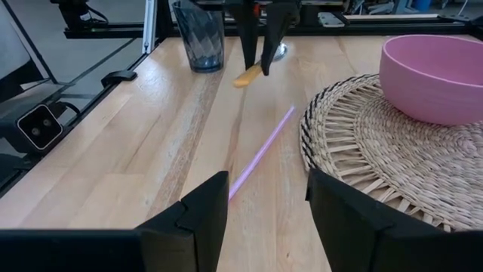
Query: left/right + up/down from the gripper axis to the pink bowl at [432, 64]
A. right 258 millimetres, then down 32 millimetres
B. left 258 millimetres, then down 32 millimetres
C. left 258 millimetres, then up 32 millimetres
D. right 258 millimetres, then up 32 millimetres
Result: D
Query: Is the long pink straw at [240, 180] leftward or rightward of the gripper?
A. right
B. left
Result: B
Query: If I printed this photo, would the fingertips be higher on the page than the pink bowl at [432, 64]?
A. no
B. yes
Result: A
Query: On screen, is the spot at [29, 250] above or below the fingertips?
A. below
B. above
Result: A
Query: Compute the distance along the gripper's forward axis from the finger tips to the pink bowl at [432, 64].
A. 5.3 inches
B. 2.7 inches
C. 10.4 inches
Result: C
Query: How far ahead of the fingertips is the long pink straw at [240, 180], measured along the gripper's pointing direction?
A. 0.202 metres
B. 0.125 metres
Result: B
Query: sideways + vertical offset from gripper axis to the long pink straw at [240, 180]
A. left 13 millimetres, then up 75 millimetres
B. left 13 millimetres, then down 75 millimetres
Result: B
